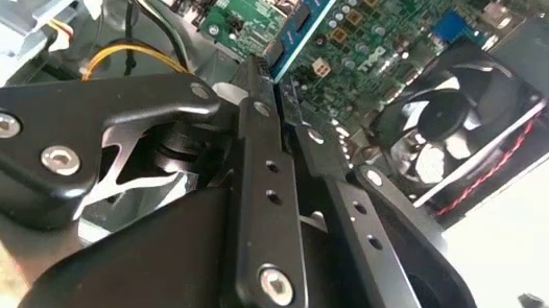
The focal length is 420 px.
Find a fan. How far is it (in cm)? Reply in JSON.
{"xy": [466, 98], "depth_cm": 25.5}
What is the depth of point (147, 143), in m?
0.11
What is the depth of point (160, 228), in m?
0.07
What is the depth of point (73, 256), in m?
0.07
